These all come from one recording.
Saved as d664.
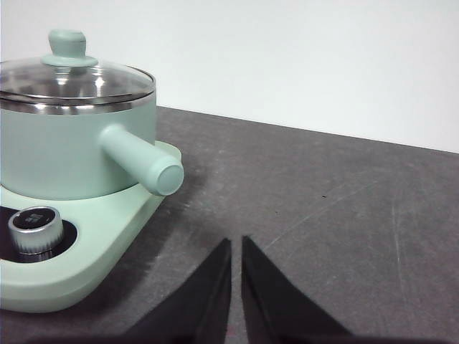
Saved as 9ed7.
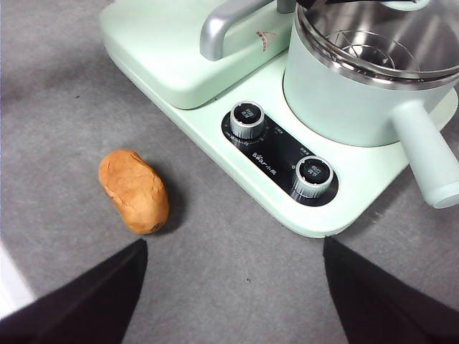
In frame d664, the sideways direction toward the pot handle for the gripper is left.
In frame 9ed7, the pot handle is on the right.
